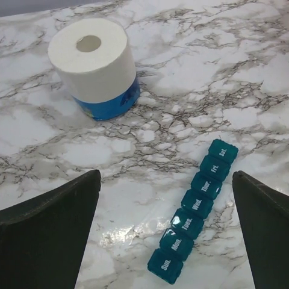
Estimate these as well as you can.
Edge to edge, how wide is the strip at pixel (165, 241)? Measure in millimeters.
Answer: 36 millimetres
What depth would a depth sensor at the camera report for the strip at pixel (165, 241)? Measure in millimeters.
Answer: 297 millimetres
What is the length of the strip at pixel (165, 241) at its widest or tallest, whichever is longer? Measure in millimeters.
Answer: 200 millimetres
